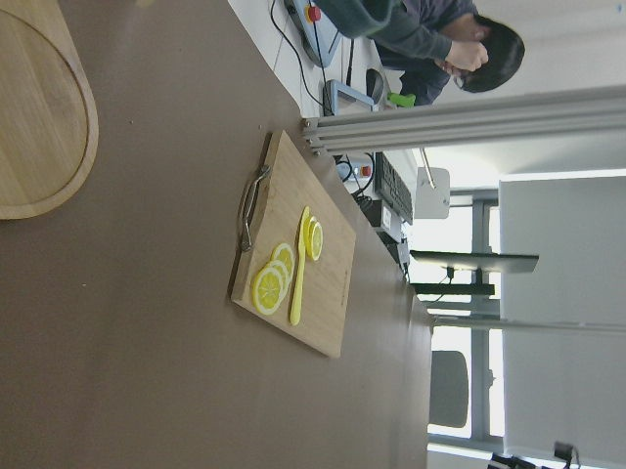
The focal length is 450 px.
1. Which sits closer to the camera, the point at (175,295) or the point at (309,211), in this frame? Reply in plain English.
Comparing the point at (175,295) with the point at (309,211), the nearer to the camera is the point at (175,295).
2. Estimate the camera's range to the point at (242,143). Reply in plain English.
From the look of it, the point at (242,143) is 54.0 cm from the camera.
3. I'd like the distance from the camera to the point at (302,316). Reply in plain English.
The point at (302,316) lies at roughly 64.5 cm from the camera.
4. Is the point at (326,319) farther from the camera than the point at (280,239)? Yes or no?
yes
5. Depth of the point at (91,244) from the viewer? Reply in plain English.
The depth of the point at (91,244) is 34.8 cm.
